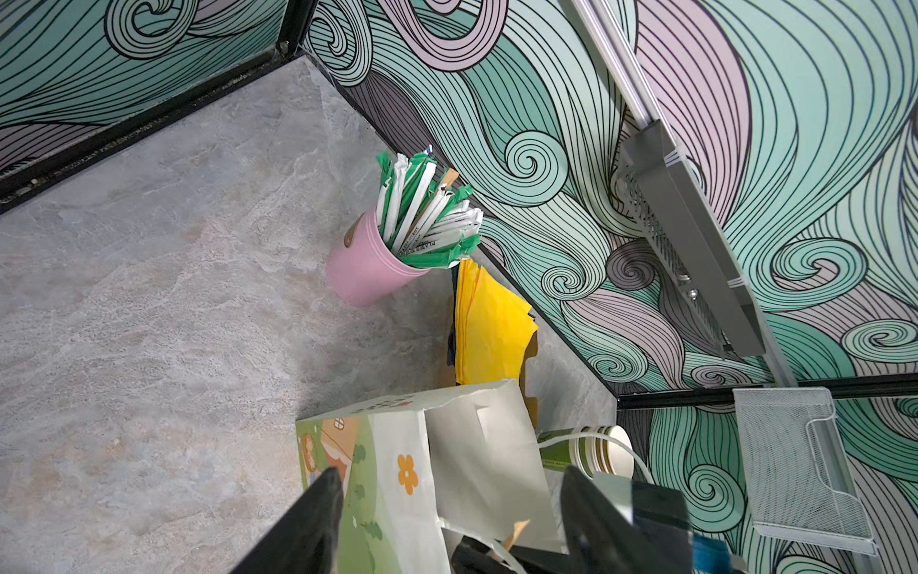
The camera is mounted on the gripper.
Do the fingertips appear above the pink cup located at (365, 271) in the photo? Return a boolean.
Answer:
false
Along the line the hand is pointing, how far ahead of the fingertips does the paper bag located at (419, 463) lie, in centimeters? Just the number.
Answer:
8.6
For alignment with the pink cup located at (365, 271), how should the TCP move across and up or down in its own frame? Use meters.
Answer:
left: 0.110, down: 0.076
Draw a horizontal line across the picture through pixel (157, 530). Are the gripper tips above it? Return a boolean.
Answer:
true
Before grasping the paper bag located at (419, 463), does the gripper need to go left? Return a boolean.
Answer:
true
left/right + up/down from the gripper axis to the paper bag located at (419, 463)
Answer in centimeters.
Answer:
left: 2.1, down: 10.5
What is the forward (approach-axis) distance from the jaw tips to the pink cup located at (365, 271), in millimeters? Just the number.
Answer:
331
